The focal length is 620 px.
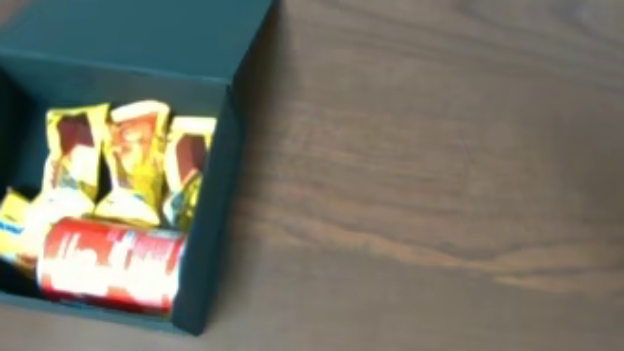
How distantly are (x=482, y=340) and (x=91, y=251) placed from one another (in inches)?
11.75

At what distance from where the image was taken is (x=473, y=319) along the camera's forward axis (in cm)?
47.3

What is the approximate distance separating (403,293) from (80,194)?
26.4 cm

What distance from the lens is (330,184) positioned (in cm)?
52.0

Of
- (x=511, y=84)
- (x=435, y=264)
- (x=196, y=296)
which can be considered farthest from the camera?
(x=511, y=84)

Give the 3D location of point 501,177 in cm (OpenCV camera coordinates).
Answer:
(16.1, 0.2, 51.6)

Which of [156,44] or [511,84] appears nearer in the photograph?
[156,44]

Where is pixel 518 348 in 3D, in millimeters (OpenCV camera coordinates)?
(160, 133, 464)

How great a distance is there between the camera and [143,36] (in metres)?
0.508

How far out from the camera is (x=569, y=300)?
0.475 metres

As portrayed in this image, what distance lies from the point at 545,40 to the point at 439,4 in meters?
0.103

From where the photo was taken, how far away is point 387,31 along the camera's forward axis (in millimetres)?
574

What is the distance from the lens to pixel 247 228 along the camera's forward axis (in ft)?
1.669

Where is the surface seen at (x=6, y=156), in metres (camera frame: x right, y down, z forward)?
(-0.255, -0.015, 0.523)

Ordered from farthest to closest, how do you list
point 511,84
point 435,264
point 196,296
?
point 511,84, point 435,264, point 196,296

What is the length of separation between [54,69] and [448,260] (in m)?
0.346

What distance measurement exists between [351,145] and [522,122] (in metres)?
0.151

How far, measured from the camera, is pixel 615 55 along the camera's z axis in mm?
555

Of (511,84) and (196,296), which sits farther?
(511,84)

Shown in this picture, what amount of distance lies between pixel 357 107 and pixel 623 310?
27.4 cm

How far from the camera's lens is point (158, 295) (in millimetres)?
428

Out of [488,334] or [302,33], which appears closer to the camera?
[488,334]

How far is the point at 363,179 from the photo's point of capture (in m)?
0.520
